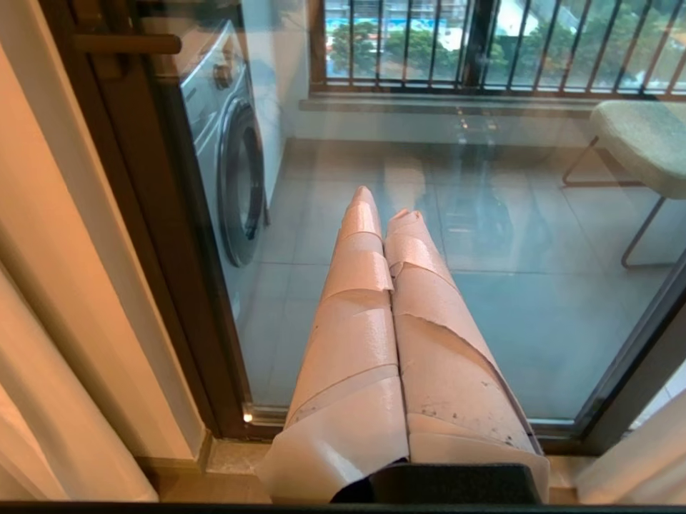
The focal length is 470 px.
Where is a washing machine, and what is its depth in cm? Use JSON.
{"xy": [216, 86], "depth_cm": 65.1}
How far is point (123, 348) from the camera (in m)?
0.822
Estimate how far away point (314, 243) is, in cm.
83.3
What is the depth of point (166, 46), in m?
0.522
